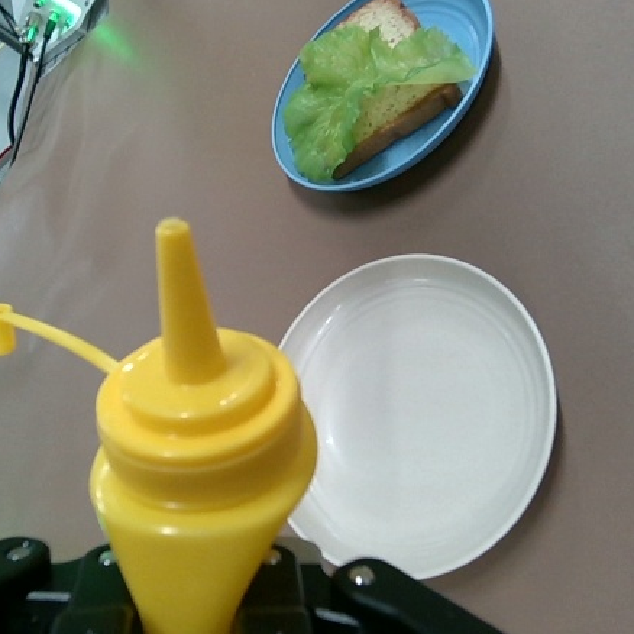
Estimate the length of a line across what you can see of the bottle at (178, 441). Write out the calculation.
True size ≈ 4.3 cm
Edge pixels: (90, 489), (296, 378)
Size in pixels = √((296 - 90)² + (489 - 378)²) = 234 px
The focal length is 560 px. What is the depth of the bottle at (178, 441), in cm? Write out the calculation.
Distance = focal length · true size / size in pixels = 560 · 4.3 / 234 = 10.3 cm
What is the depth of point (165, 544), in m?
0.095
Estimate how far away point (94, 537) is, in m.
0.522
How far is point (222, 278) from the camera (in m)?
0.526
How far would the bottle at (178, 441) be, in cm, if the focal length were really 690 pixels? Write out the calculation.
Distance = focal length · true size / size in pixels = 690 · 4.3 / 234 = 12.7 cm
